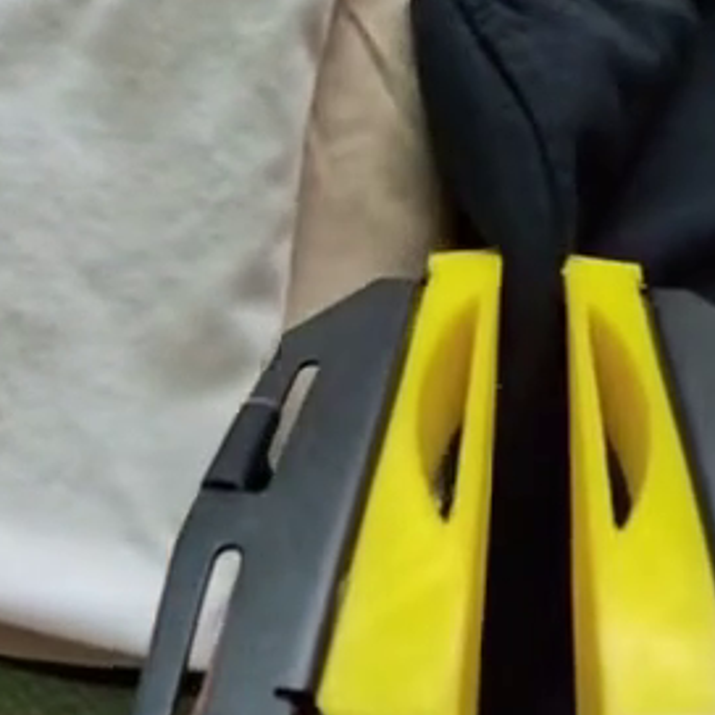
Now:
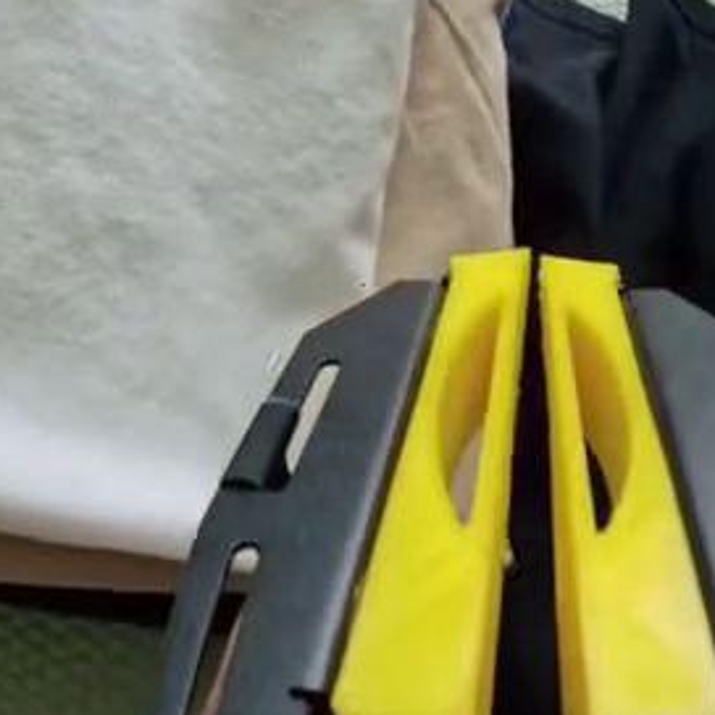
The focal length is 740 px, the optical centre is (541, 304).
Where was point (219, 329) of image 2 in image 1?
[117, 409]
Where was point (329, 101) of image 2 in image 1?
[208, 156]
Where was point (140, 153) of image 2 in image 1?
[31, 242]
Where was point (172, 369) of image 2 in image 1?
[71, 453]
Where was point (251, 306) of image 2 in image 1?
[146, 383]
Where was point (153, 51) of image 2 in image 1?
[37, 137]
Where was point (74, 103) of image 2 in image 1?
out of view
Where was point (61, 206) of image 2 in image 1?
out of view
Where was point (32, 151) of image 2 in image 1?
out of view
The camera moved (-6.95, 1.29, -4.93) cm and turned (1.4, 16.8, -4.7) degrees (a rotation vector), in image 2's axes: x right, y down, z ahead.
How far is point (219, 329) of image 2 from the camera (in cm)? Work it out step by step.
Match in image 1: (117, 409)
Lens distortion: too large to triangulate
Depth by eye ~ 17.5 cm
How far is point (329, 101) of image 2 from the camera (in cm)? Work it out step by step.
Match in image 1: (208, 156)
Lens distortion: too large to triangulate
Depth by eye ~ 19.3 cm
